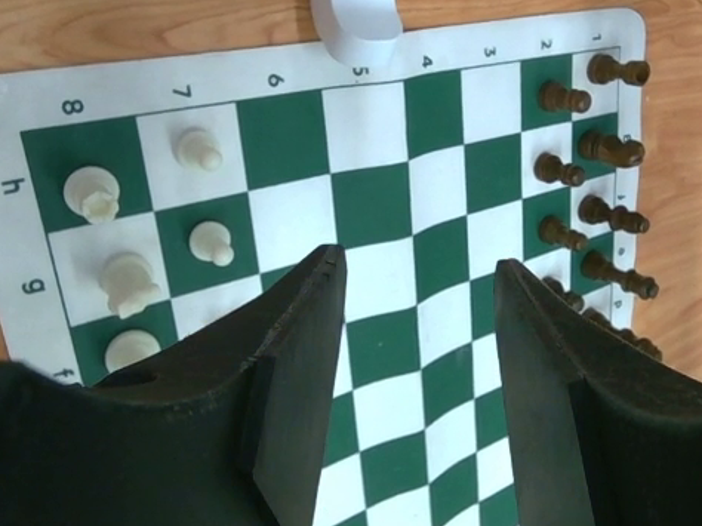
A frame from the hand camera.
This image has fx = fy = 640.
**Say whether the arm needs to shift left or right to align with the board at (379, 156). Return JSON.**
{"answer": "left"}

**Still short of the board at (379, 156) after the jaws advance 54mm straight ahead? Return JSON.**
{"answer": true}

